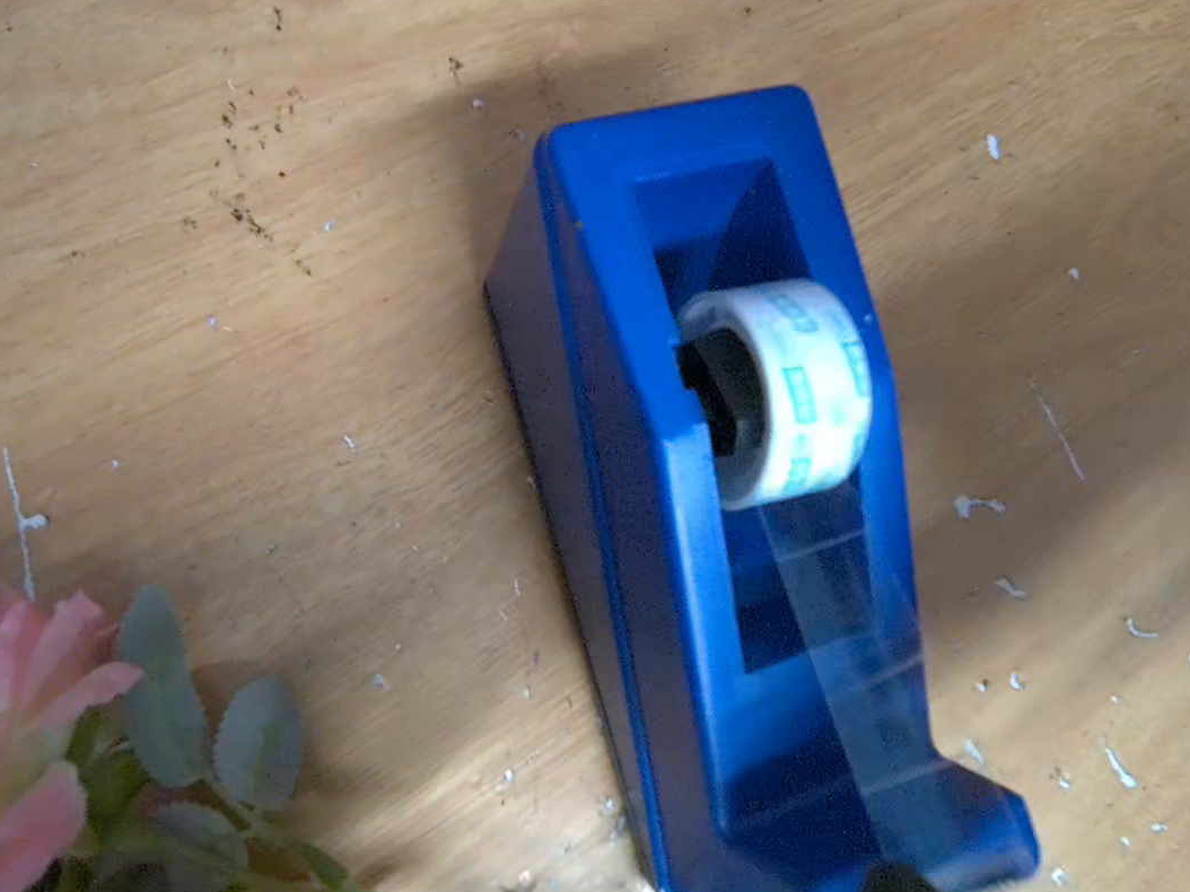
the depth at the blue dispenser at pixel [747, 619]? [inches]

5.6

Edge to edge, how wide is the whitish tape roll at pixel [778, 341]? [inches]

1.0

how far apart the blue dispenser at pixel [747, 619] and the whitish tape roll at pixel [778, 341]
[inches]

1.9

